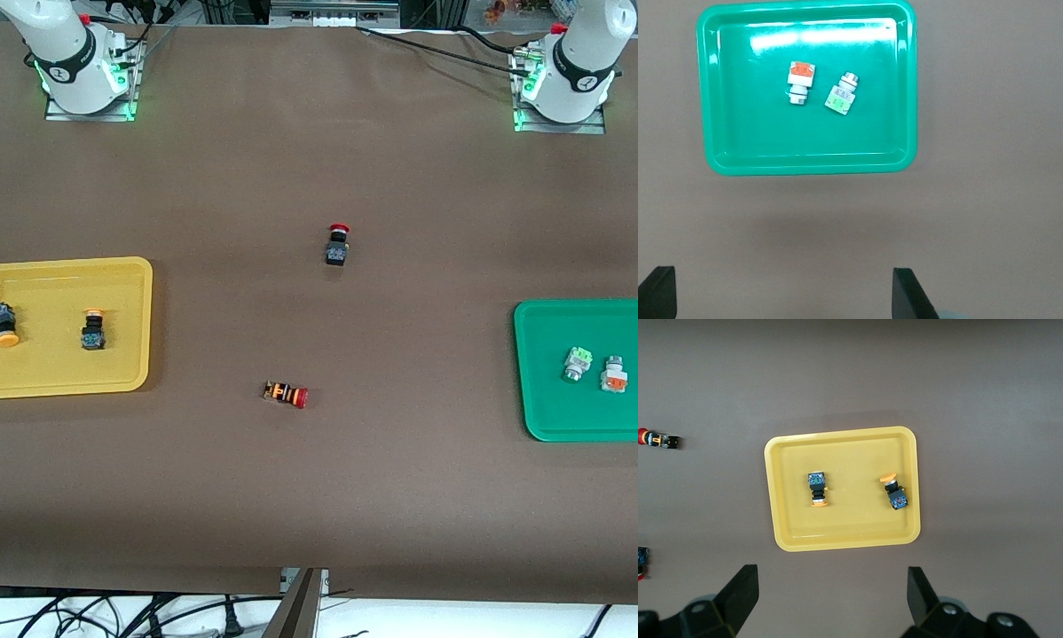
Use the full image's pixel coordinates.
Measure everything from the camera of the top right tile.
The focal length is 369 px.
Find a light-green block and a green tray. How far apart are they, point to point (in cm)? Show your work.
Light-green block: pixel (839, 95), depth ≈ 55.7 cm
Green tray: pixel (749, 133), depth ≈ 60.1 cm
Offset in the image plane ≈ 15.4 cm
Depth offset = 60.1 − 55.7 = 4.4 cm
Straight-line distance = √(offset in the image plane² + depth offset²) = √(15.4² + 4.4²) = 16.0 cm
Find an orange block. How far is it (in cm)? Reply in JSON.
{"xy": [800, 82], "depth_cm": 55.4}
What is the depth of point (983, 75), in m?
0.568
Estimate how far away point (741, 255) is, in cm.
62.7
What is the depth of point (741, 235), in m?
0.623
